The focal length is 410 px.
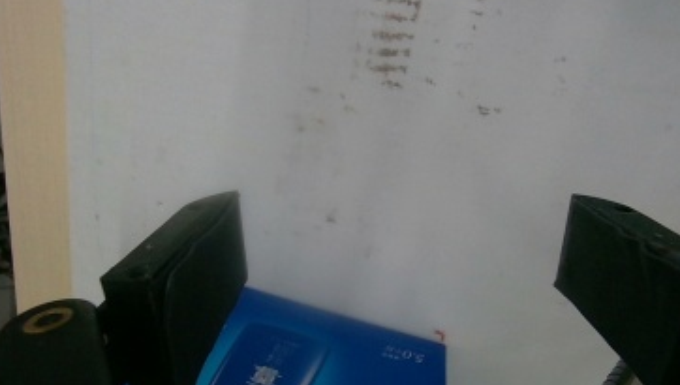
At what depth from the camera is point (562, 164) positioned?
28.3 centimetres

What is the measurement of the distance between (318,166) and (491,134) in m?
0.132

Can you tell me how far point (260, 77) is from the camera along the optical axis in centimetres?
31.5

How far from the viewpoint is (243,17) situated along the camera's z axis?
30.7cm

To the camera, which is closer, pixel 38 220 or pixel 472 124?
pixel 472 124

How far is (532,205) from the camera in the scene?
0.966 ft

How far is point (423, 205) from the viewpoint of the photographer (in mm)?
312

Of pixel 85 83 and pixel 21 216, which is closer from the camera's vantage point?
pixel 85 83

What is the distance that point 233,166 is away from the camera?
33.9 cm

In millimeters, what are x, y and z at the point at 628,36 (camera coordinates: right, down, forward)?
(188, -102, 255)

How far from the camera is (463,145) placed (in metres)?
0.295

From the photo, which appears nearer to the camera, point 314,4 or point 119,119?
point 314,4

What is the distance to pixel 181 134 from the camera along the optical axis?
1.122 feet

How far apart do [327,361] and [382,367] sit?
0.135ft

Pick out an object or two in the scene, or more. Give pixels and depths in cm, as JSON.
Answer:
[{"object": "blue box", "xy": [312, 370], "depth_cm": 28.2}]

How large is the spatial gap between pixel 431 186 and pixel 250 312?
0.176 meters

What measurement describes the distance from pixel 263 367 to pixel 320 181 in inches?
5.58

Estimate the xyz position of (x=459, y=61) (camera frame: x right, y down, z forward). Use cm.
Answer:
(8.4, -9.2, 28.1)
